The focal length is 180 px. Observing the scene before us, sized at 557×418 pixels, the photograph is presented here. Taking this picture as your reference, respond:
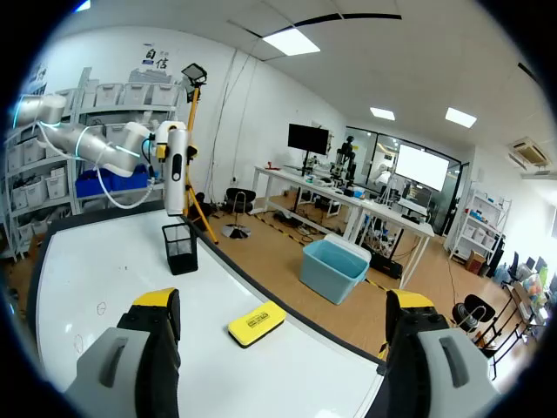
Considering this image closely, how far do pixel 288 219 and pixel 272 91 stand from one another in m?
2.383

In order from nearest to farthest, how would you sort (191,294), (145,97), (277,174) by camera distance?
(191,294)
(145,97)
(277,174)

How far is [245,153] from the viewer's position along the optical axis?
300.8 cm

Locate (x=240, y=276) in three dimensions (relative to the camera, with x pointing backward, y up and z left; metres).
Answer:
(-0.436, -0.159, 0.107)

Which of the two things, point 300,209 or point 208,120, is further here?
point 300,209

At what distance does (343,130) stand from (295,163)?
2.591 metres

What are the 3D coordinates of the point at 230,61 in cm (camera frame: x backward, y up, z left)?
(-204.6, 236.9, 82.7)

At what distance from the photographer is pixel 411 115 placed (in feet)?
9.815

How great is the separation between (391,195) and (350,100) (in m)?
2.702

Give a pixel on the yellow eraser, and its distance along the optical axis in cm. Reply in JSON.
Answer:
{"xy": [256, 321], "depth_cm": 28.2}

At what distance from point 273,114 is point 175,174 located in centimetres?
333.0

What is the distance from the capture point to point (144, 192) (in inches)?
69.89

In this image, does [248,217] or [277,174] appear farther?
[248,217]

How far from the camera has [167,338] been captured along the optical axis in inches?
1.94

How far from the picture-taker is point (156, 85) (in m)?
1.131

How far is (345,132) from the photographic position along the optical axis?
17.904 ft

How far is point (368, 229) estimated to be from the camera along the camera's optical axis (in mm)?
2636

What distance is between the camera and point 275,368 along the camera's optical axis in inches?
8.59
